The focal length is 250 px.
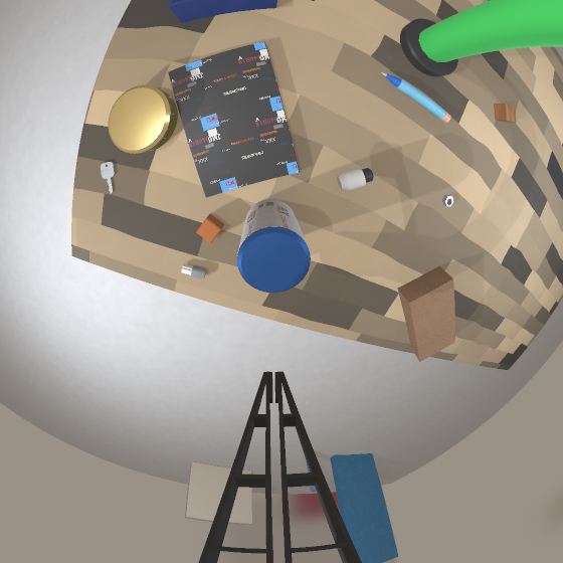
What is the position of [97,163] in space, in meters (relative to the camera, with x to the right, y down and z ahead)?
(-0.256, -0.164, 0.256)

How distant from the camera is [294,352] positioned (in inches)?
51.73

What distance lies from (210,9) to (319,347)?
1.359m

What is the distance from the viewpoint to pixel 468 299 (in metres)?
0.423

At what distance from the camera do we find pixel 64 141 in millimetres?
662

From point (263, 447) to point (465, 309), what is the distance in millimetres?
2235

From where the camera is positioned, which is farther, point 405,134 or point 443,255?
point 443,255

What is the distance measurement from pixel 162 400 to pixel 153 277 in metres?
1.598

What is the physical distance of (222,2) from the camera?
0.485 ft

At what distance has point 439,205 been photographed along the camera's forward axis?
0.321m

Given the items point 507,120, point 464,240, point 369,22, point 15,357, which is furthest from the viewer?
point 15,357

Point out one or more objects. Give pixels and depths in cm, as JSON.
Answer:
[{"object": "book", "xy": [234, 119], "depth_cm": 24.5}, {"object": "plug", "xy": [354, 178], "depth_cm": 27.7}, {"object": "key", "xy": [108, 173], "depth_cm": 26.4}, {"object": "cube", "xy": [210, 228], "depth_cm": 29.9}, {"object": "marker", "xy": [419, 98], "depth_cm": 22.8}, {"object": "can", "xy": [272, 248], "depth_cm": 21.3}]

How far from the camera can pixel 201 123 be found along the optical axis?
24.3 cm

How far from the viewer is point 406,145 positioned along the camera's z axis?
0.904 ft

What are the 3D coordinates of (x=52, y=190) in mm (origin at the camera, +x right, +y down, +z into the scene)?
(-1048, -417, 758)

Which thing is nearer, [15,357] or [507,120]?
[507,120]

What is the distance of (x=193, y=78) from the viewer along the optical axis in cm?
21.3

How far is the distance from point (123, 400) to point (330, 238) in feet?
6.690
